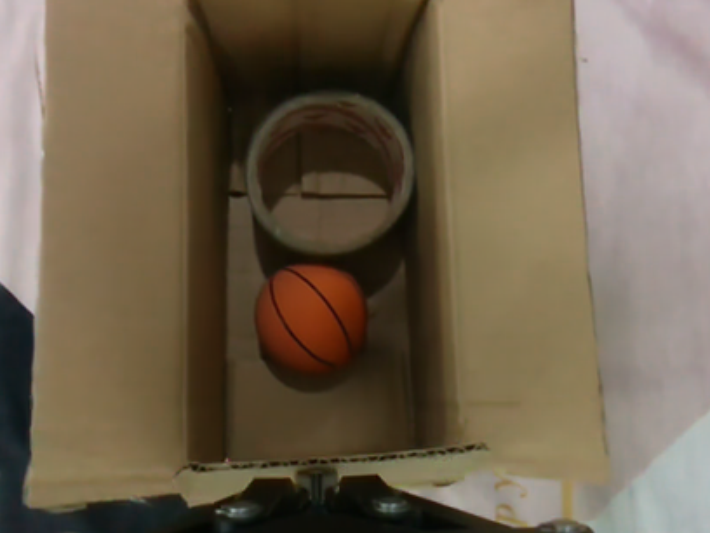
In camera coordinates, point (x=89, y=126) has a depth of 29.2 cm.
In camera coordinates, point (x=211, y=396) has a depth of 37.6 cm.
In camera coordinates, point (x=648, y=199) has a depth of 47.4 cm.
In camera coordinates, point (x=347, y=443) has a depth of 43.6 cm.
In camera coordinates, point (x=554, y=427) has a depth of 28.8 cm.
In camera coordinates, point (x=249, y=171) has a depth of 39.4 cm.
